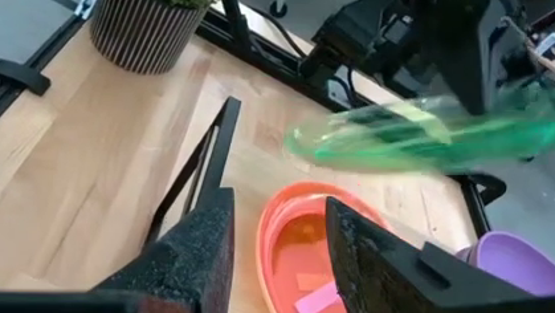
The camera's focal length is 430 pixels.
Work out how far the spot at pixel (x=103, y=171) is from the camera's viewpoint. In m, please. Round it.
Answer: Approximately 0.42 m.
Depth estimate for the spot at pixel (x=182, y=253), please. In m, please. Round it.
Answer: Approximately 0.07 m.
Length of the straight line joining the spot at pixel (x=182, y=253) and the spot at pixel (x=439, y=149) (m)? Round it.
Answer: Approximately 0.26 m.
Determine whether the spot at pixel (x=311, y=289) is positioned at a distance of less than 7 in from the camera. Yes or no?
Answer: No.
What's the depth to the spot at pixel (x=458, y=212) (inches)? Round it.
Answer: Approximately 30 in.
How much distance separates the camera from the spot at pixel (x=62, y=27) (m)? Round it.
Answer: Approximately 0.51 m.
